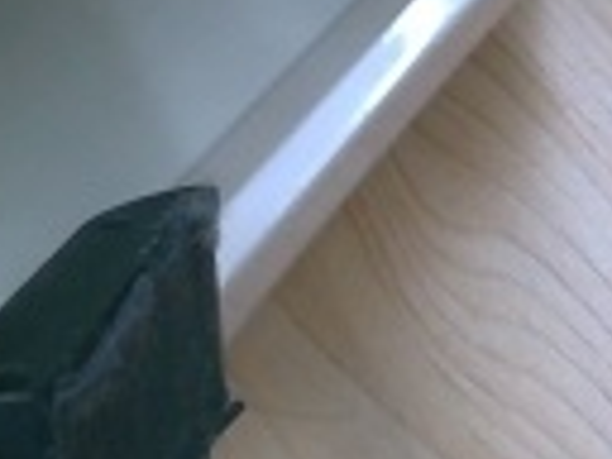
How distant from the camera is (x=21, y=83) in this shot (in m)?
0.205

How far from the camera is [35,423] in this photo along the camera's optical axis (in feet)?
0.225

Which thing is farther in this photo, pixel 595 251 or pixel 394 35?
pixel 595 251

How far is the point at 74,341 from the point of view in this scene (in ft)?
0.244

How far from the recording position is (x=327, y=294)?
7.36 inches

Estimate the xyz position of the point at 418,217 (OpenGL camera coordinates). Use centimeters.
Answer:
(2.1, 0.2, -19.2)

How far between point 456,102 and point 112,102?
0.213 ft

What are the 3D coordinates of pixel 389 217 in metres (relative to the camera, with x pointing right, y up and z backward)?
(0.016, 0.002, -0.193)

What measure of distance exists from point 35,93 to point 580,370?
0.113 meters

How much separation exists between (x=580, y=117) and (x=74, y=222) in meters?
0.097

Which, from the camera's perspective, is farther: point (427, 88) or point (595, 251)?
point (595, 251)

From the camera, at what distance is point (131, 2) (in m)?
0.211

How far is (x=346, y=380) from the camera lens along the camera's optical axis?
18.0cm

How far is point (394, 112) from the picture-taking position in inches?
5.31

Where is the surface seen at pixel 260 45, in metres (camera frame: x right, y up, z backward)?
(-0.008, 0.036, -0.206)

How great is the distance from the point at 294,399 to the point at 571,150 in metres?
0.071

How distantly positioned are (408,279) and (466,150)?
0.029m

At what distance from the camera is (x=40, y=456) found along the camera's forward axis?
0.227 ft

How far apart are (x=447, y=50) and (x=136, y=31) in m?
0.089

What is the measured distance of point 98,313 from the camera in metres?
0.078
